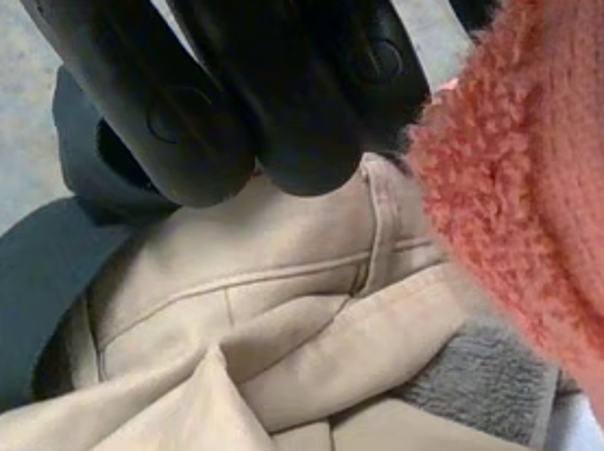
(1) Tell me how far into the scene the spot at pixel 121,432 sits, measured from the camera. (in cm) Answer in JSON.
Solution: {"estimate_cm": 26.5}
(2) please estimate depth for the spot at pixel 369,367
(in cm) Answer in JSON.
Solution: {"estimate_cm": 27.8}
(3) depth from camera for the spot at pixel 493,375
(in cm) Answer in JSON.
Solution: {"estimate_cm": 27.4}
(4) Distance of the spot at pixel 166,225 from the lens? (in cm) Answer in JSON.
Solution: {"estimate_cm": 29.9}
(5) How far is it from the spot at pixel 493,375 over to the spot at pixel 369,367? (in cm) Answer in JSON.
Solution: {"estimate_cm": 4.0}
